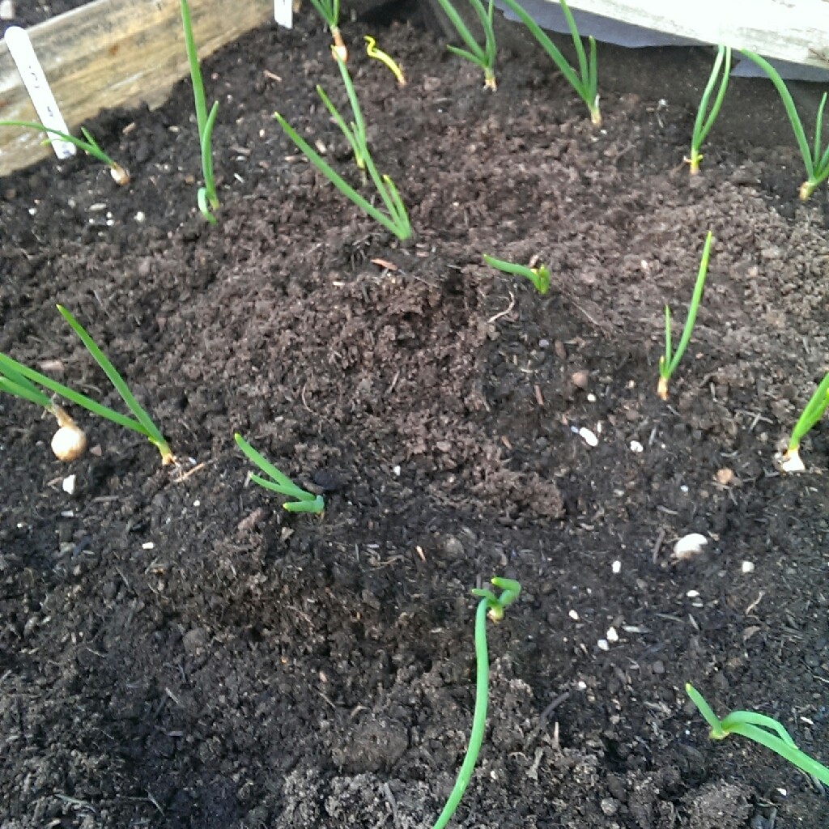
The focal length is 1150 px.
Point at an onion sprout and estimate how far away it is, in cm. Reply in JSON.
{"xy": [361, 160], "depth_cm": 79.3}
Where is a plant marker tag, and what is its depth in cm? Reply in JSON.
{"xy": [37, 87], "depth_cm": 82.1}
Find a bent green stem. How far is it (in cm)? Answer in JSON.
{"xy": [688, 329], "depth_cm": 67.1}
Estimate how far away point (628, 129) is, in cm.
85.8
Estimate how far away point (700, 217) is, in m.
0.80
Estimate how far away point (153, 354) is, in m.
0.77
